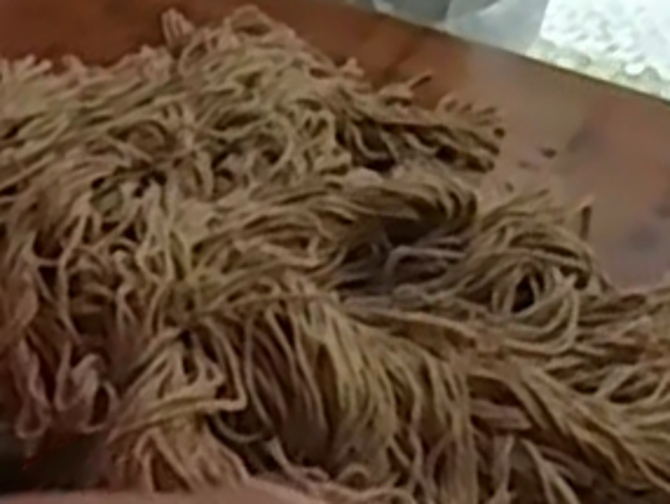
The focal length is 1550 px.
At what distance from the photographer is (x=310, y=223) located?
19.77 inches

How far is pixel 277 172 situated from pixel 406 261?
0.189ft

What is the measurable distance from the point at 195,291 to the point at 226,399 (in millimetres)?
43

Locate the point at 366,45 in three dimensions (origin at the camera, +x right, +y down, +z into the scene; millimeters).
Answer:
(14, -88, 659)

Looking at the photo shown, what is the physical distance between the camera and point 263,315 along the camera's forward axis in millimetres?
457

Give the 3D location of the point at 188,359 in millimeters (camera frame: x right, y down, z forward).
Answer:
(-42, 31, 453)

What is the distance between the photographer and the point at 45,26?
686 mm

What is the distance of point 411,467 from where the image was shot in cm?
44.4

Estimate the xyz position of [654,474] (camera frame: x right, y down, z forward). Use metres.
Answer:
(0.094, 0.065, 0.459)

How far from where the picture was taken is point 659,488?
0.46 metres

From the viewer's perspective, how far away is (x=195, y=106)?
0.55 m

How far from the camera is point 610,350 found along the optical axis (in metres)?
0.49

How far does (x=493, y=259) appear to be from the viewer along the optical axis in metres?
0.51

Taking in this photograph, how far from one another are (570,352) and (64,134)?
18.2 cm

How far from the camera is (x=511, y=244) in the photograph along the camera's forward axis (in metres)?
0.52
